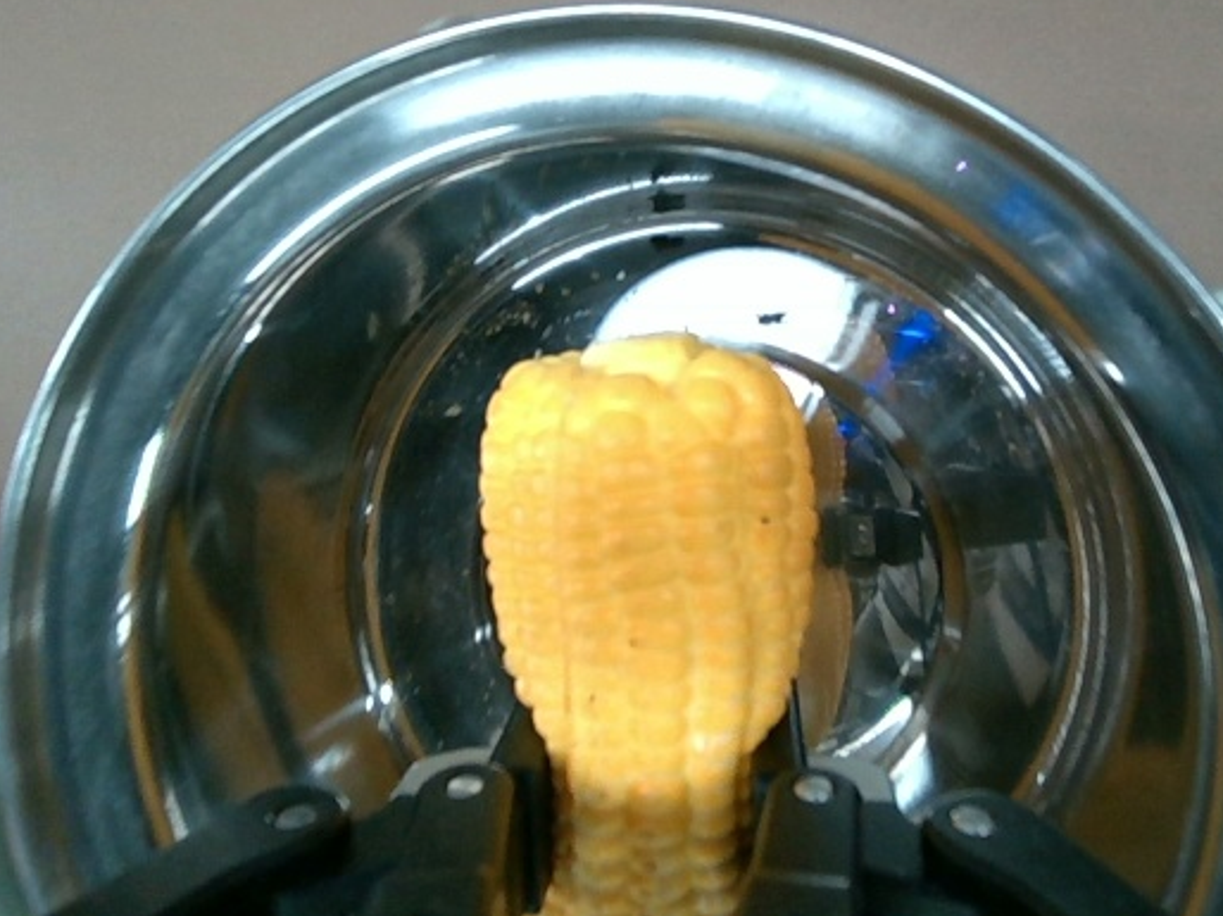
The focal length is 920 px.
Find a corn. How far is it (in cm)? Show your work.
Pixel: (646, 469)
Edges: (506, 654), (803, 635)
Span in pixels = √((803 − 506)² + (654 − 635)²) = 298 px
Real span ≈ 4.1 cm
Distance = focal length × real span / span in pixels = 920 × 4.1 / 298 = 12.7 cm
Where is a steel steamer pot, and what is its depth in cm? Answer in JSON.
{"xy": [1107, 629], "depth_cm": 17.2}
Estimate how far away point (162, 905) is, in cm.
9.5
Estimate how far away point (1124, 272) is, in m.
0.139
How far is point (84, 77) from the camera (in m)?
0.327
